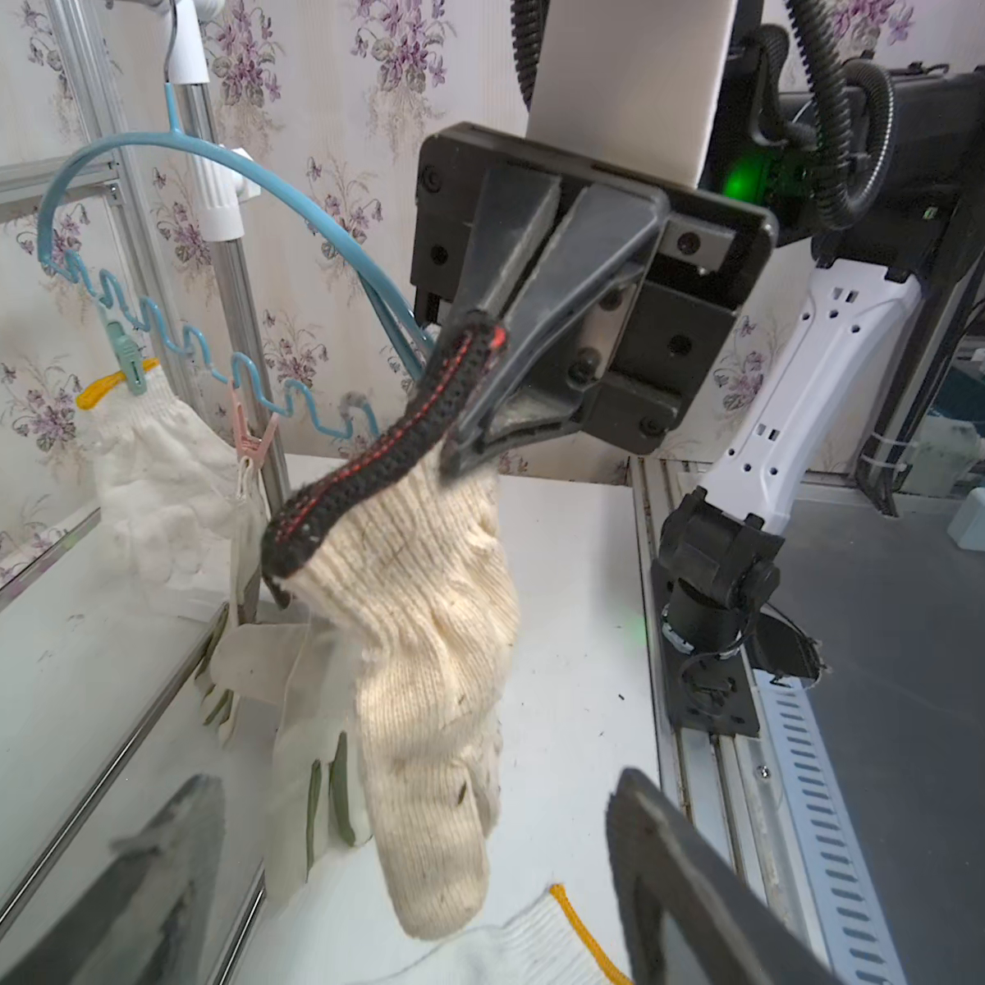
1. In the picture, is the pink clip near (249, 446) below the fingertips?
no
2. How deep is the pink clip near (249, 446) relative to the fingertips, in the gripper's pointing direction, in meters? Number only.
0.325
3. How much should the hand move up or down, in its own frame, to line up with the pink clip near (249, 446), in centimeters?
down: 7.6
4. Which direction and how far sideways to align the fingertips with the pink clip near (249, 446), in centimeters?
left: 12.7
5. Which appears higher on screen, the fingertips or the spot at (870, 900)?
the fingertips
